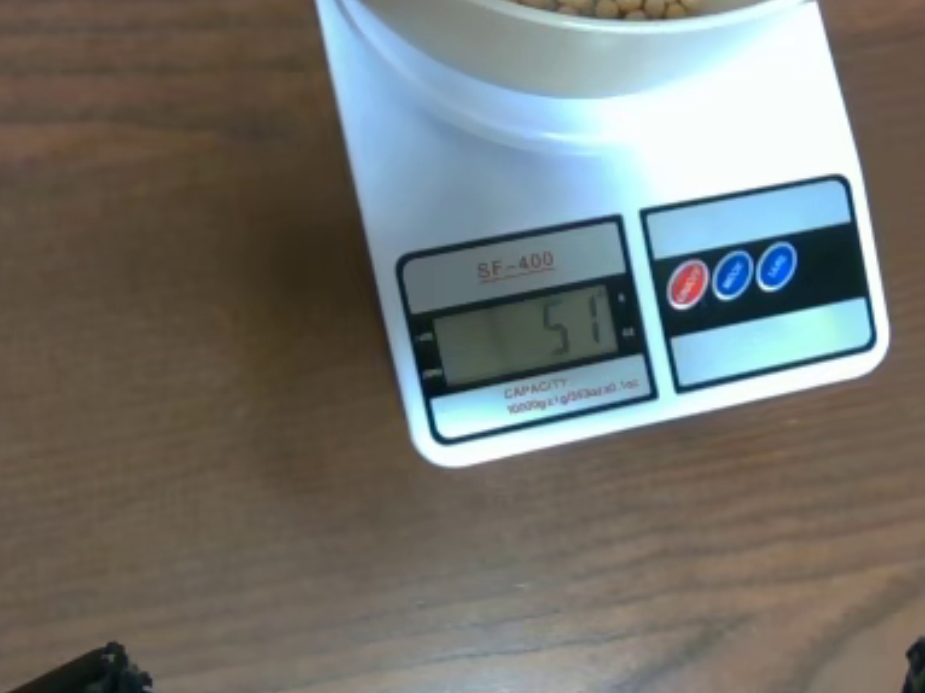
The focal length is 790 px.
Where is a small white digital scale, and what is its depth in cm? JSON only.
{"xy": [629, 276], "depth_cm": 23.0}
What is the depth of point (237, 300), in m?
0.236
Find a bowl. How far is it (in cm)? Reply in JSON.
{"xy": [537, 51], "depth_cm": 16.3}
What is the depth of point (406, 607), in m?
0.234
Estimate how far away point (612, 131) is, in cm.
22.7
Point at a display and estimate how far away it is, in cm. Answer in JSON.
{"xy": [542, 332], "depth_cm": 22.6}
